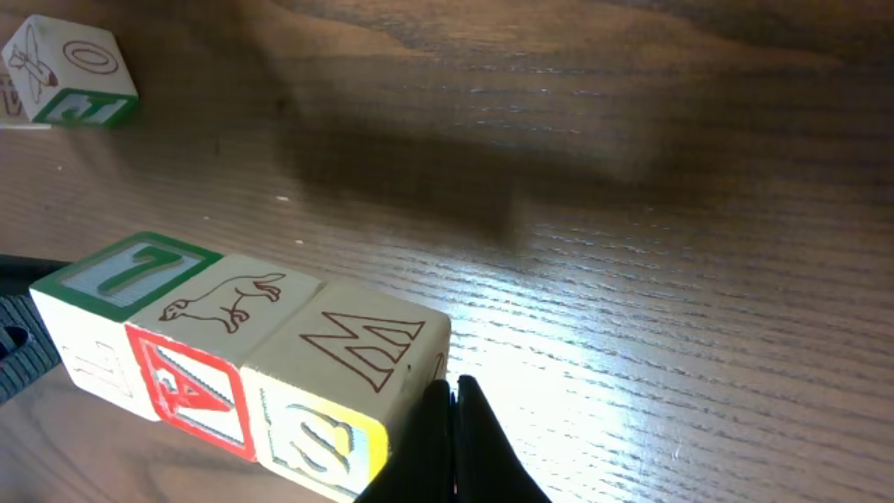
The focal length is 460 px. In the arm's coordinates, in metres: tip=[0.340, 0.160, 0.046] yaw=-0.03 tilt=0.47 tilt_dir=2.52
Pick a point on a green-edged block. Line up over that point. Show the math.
Green-edged block: at (78, 106)
Spot straight below the gripper: (511, 330)
Gap right in the picture ~ -0.177 m
Gap up in the picture ~ 0.076 m
Picture right, in the arm's axes = (cos(yaw), sin(yaw)) = (cos(-0.03), sin(-0.03)) = (1.000, -0.030)
Picture up, in the arm's axes = (-sin(yaw), cos(yaw)) = (0.030, 1.000)
Move = gap right * picture right + gap up * picture up = -0.177 * (1.000, -0.030) + 0.076 * (0.030, 1.000) = (-0.175, 0.081) m
New position = tip + move = (0.340, 0.160) + (-0.175, 0.081) = (0.165, 0.241) m
Length of the move = sqrt((-0.175)**2 + 0.081**2) = 0.193 m
Lined up before the move (within 0.02 m)? 0.193 >= 0.02, so no
